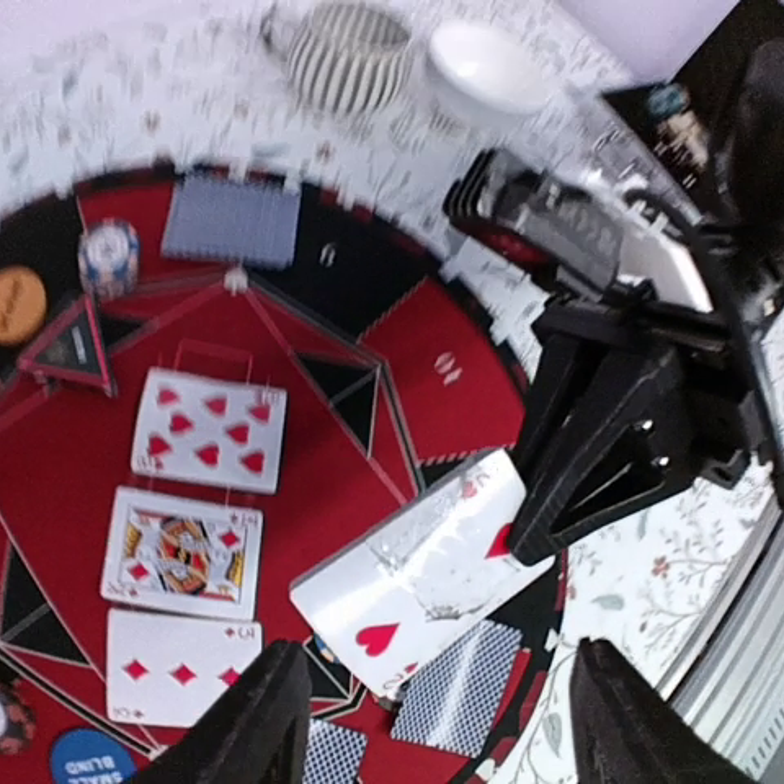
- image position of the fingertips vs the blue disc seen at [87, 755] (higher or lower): higher
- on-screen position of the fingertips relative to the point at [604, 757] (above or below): above
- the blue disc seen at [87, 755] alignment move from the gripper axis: 18.5 cm to the left, 17.7 cm down
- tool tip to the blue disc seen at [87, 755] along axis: 4.0 cm
